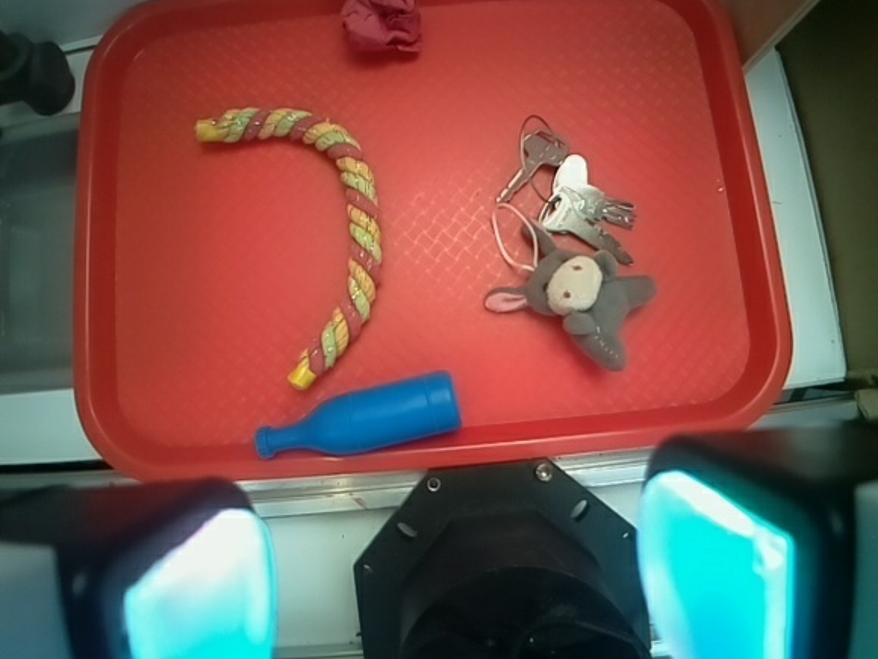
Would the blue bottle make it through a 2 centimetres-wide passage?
no

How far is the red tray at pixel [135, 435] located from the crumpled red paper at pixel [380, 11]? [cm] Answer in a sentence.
From the red tray to the crumpled red paper it is 27.3 centimetres.

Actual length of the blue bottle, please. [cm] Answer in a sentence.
The length of the blue bottle is about 10.9 centimetres.

